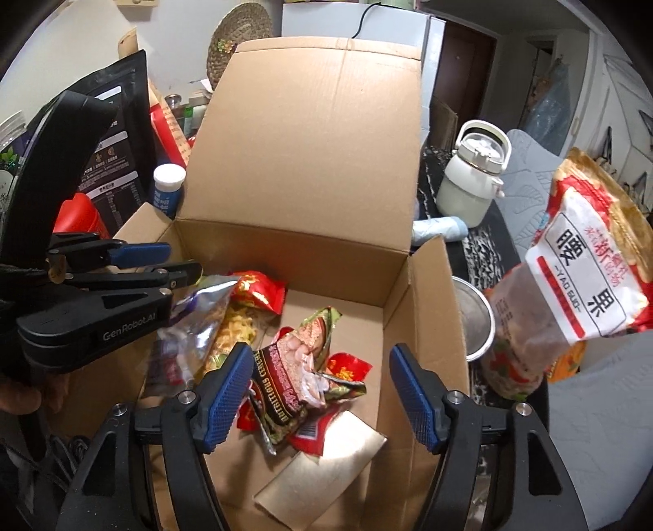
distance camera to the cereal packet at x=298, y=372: 14 cm
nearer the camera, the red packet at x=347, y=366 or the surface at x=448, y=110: the red packet at x=347, y=366
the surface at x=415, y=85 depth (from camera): 19 cm
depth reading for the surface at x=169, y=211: 21 cm
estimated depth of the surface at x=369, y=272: 24 cm
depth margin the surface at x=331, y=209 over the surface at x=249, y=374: 10 cm
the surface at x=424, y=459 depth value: 10 cm
